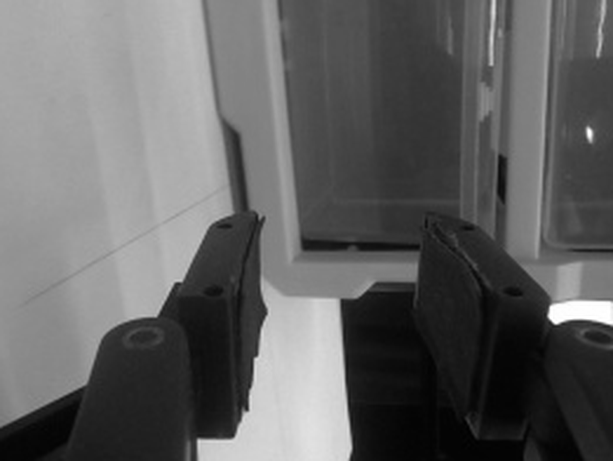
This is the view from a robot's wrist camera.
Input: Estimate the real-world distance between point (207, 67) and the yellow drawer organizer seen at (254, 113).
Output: 0.025 meters
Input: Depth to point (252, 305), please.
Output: 0.091 meters
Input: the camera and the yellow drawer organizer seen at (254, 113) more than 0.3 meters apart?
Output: no
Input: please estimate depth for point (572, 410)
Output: 0.062 meters
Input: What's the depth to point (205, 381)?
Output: 0.077 meters
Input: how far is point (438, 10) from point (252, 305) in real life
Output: 0.136 meters
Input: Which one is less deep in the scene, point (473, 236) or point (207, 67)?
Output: point (473, 236)
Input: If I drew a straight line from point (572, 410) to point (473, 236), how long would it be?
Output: 0.042 meters
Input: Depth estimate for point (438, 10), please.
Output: 0.178 meters
